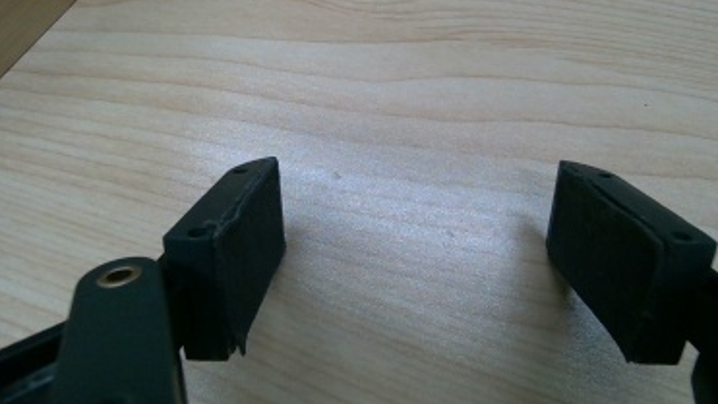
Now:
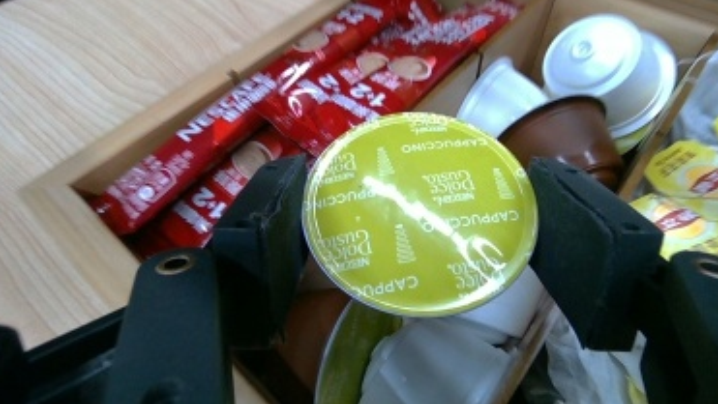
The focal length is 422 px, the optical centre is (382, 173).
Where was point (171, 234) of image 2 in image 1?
out of view
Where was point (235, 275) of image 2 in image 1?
on the gripper
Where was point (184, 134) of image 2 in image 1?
out of view
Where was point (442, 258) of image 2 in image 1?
out of view
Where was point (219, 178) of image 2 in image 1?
out of view
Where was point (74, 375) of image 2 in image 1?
on the gripper
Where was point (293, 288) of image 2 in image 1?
on the gripper
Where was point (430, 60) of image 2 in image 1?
out of view
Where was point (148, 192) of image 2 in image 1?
out of view
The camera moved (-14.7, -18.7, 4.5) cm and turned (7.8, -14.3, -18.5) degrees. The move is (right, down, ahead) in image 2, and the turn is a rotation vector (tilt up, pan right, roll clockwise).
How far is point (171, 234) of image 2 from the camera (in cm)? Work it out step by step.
In image 1: out of view, so can't triangulate
Estimated depth ~ 14.9 cm
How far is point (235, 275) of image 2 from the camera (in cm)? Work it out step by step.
In image 1: it moves with the camera, so can't triangulate
Estimated depth ~ 6.8 cm
